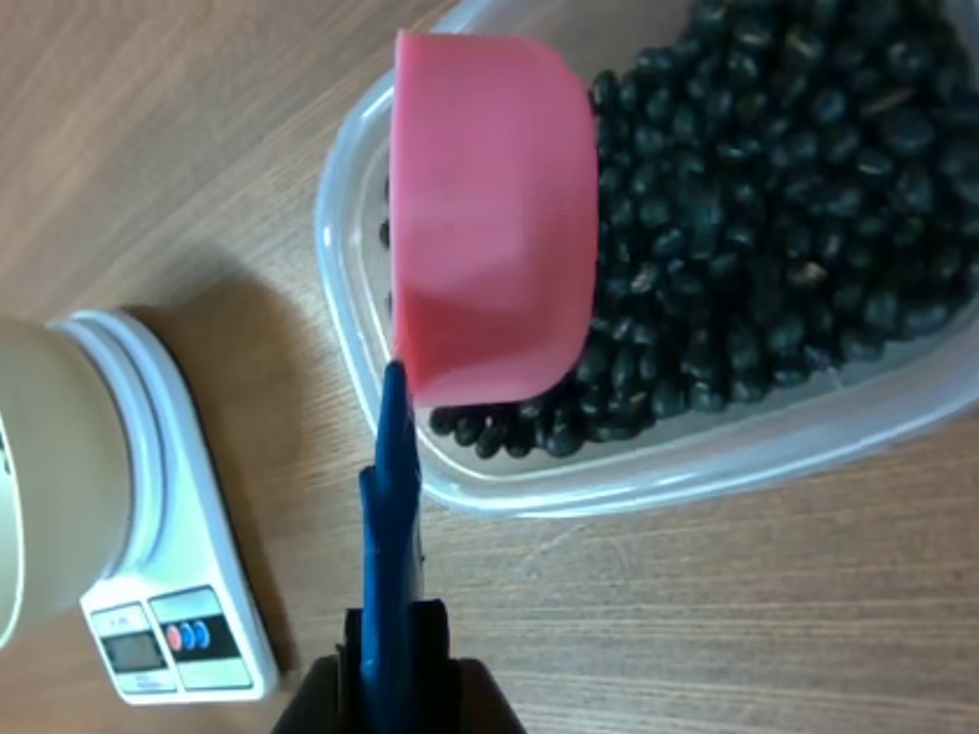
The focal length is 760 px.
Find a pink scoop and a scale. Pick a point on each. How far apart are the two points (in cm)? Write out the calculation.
Pink scoop: at (492, 120), depth ≈ 12.7 cm
Scale: at (171, 613), depth ≈ 39.6 cm
Offset in the image plane ≈ 20.5 cm
Depth offset = 39.6 - 12.7 = 26.9 cm
Distance = √(offset in the image plane² + depth offset²) = √(20.5² + 26.9²) = 33.8 cm
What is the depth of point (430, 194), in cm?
12.7
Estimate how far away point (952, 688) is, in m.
0.193
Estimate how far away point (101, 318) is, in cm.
38.9
